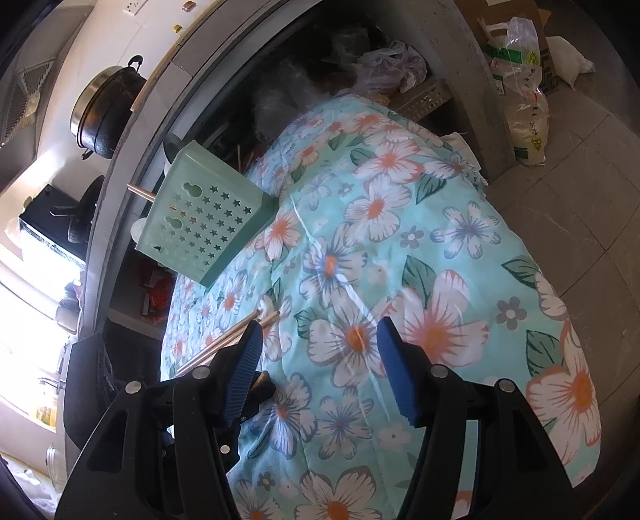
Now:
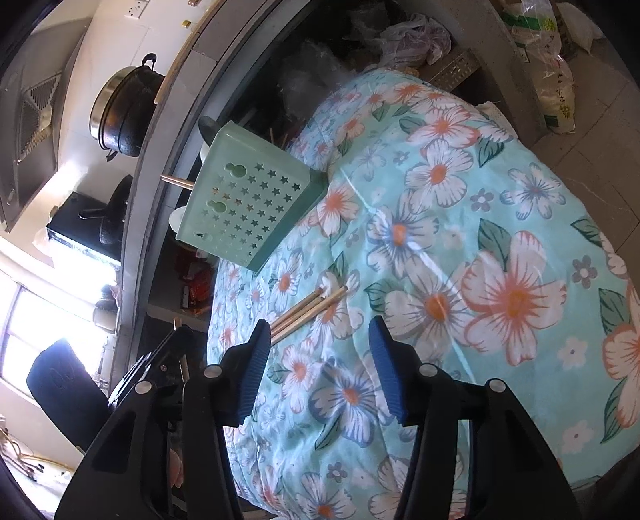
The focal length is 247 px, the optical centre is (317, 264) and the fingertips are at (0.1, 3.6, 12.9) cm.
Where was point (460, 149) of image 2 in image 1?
[400, 184]
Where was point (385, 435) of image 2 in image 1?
[305, 450]
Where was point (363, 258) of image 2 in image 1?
[297, 285]
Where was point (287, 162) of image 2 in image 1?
[240, 185]
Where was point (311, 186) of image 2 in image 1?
[261, 210]
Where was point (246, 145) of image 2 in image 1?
[203, 167]
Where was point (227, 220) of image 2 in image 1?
[182, 236]
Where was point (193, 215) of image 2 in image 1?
[152, 228]
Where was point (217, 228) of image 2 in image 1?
[173, 243]
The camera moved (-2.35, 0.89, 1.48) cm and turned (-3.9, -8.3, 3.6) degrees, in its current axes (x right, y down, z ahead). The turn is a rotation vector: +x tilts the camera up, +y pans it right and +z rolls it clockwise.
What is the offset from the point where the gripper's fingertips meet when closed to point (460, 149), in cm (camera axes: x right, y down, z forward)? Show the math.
In image 1: (400, 184)
Lens distortion: too large to triangulate
Depth by eye ~ 15.7 cm
Right of the camera ~ 11.4 cm
Down from the camera ~ -9.2 cm
Offset = (right, down, depth) - fingertips = (11.4, -9.2, 15.7) - (0.1, 3.6, 12.9) = (11.3, -12.8, 2.8) cm
Between the fingers? no
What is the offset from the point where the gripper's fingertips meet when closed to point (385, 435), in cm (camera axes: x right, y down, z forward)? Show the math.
In image 1: (305, 450)
Lens distortion: too large to triangulate
Depth by eye ~ 12.4 cm
Right of the camera ~ 4.3 cm
Down from the camera ~ 10.8 cm
Offset = (right, down, depth) - fingertips = (4.3, 10.8, 12.4) - (0.1, 3.6, 12.9) = (4.2, 7.2, -0.5) cm
Between the fingers? no
